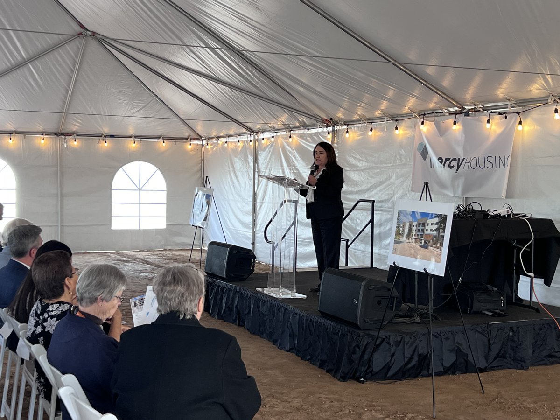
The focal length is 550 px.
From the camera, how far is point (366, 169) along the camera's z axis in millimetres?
7719

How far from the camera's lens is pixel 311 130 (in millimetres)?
8828

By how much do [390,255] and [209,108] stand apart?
6335 millimetres

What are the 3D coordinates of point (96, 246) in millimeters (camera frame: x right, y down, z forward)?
(-3935, 785, 11719)

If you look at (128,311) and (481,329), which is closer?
(481,329)

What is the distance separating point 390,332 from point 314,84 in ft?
12.6

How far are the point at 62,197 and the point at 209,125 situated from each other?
11.2 feet

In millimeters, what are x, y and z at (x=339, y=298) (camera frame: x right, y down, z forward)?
(451, 669, 4117)

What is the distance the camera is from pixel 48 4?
6668 mm

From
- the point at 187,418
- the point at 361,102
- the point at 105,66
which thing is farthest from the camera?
the point at 105,66

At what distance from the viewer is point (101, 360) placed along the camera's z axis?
2.15 meters

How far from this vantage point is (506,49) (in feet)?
15.0

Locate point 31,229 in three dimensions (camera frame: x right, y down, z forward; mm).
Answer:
(-1607, 125, 3537)

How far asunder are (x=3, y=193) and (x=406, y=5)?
9147mm

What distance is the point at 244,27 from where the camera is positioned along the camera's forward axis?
222 inches

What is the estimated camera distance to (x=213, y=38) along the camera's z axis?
20.7ft

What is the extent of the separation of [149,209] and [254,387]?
10.6m

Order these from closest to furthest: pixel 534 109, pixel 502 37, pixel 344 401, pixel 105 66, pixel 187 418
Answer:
pixel 187 418
pixel 344 401
pixel 502 37
pixel 534 109
pixel 105 66

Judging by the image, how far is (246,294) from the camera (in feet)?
18.0

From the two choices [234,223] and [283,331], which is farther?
[234,223]

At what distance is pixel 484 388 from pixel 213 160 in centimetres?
894

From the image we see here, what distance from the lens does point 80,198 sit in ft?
37.6

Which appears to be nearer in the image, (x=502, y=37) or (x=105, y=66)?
(x=502, y=37)
